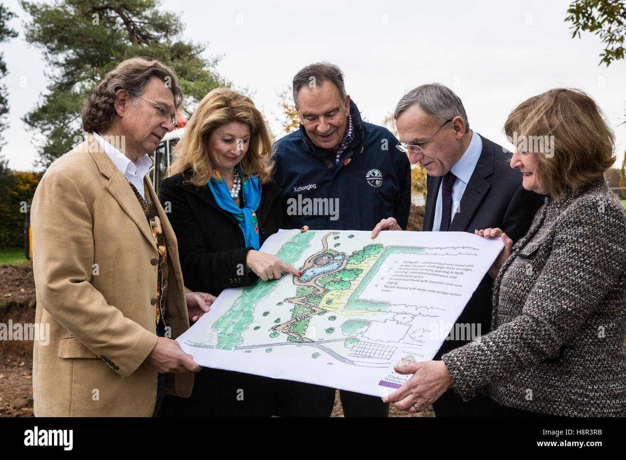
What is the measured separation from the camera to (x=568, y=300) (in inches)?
75.9

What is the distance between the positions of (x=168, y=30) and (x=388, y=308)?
19357mm

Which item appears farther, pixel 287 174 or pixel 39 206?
pixel 287 174

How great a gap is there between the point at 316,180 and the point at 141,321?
1561 millimetres

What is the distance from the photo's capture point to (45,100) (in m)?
18.4

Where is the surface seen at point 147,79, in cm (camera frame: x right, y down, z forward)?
(-86, -78, 265)

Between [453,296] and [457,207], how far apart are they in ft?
2.75

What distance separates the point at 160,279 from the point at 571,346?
196 cm

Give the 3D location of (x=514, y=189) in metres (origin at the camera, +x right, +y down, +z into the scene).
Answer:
(1.08, -0.22, 2.75)

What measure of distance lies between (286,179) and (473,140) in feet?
4.13

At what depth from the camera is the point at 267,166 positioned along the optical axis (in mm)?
3447

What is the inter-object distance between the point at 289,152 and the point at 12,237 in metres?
22.6

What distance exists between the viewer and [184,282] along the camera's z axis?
3.13 m

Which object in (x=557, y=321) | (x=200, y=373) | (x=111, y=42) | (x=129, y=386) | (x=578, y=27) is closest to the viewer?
(x=557, y=321)

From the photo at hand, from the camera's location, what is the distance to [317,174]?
11.7 feet

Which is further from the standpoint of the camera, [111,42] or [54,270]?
[111,42]

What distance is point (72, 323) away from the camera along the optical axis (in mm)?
2262

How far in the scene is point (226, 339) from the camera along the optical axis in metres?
2.61

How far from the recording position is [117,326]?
231 cm

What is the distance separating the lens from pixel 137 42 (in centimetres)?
1911

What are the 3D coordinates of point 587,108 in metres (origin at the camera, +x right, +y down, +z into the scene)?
(1.11, -0.49, 2.07)

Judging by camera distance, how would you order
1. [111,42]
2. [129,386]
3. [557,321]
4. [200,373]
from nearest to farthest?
[557,321], [129,386], [200,373], [111,42]

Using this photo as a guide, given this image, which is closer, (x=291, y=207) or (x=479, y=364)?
(x=479, y=364)
